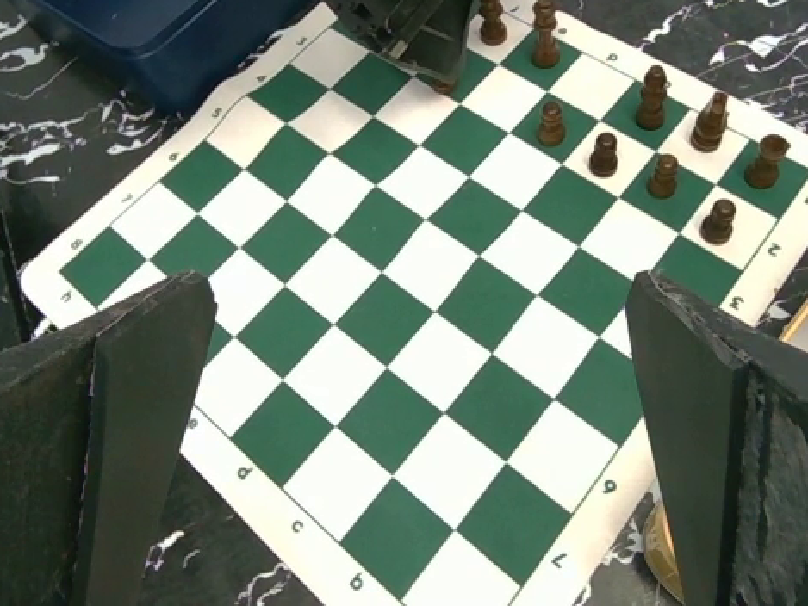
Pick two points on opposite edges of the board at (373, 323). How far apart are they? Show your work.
Physical size ≈ 33.5 cm
Edge pixels: (245, 519), (572, 19)
Size in the image = √((572 - 245)² + (519 - 19)²) = 597 px
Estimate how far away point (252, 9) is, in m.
0.469
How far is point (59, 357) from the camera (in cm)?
9.7
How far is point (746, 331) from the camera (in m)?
0.108
